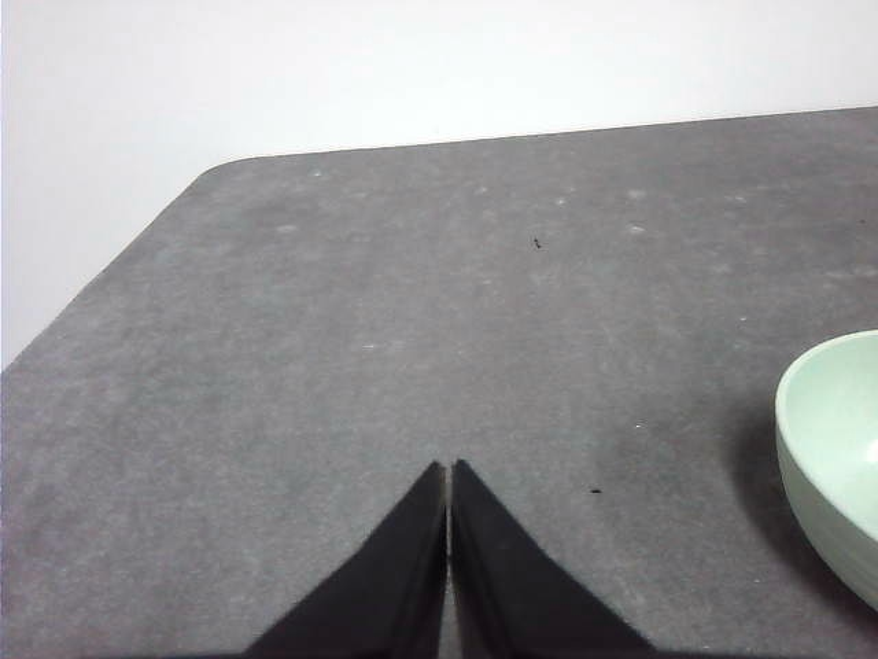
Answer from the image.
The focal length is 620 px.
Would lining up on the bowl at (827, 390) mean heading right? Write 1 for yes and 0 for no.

1

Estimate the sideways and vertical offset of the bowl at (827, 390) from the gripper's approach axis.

151 millimeters to the right / 40 millimeters down.

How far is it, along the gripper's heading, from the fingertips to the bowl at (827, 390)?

Approximately 123 millimeters.

